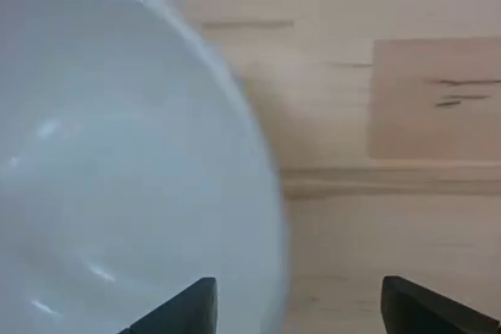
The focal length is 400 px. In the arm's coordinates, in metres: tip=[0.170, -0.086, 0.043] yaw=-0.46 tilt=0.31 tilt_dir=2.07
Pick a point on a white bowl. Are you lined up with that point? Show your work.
White bowl: pixel (73, 191)
Where the gripper would land: (322, 241)
Error right in the image ≈ -0.106 m
Error up in the image ≈ 0.020 m
Image right, in the arm's axes = (cos(yaw), sin(yaw)) = (cos(-0.46), sin(-0.46)) = (0.896, -0.444)
Image up, in the arm's axes = (-sin(yaw), cos(yaw)) = (0.444, 0.896)
Move = error right × image right + error up × image up = -0.106 × (0.896, -0.444) + 0.020 × (0.444, 0.896) = (-0.086, 0.065) m
New position = tip + move = (0.170, -0.086) + (-0.086, 0.065) = (0.084, -0.021) m
Distance to move = √((-0.086)² + 0.065²) = 0.108 m
Lined up (within 0.02 m)? 0.108 ≥ 0.02, so no
